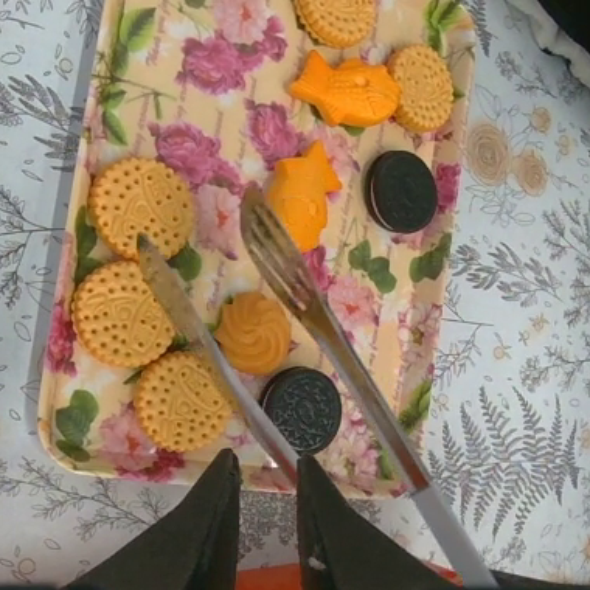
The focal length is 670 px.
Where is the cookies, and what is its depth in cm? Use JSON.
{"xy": [142, 202], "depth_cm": 30.5}
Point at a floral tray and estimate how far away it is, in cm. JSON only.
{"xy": [224, 62], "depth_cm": 33.2}
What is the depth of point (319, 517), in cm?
10.3
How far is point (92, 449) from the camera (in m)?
0.306
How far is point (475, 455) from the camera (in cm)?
42.8
